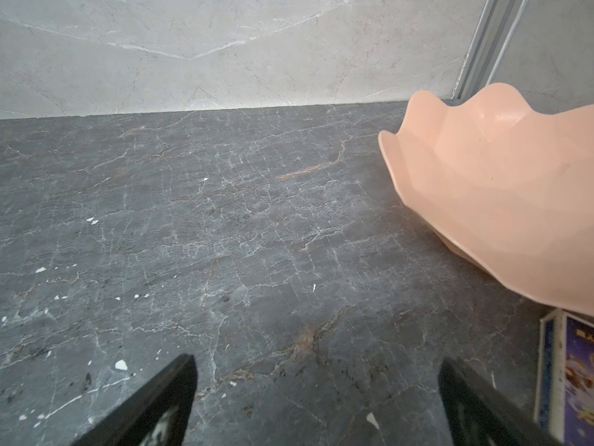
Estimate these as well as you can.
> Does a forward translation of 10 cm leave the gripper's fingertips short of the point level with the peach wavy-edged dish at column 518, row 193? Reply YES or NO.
YES
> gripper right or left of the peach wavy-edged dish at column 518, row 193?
Left
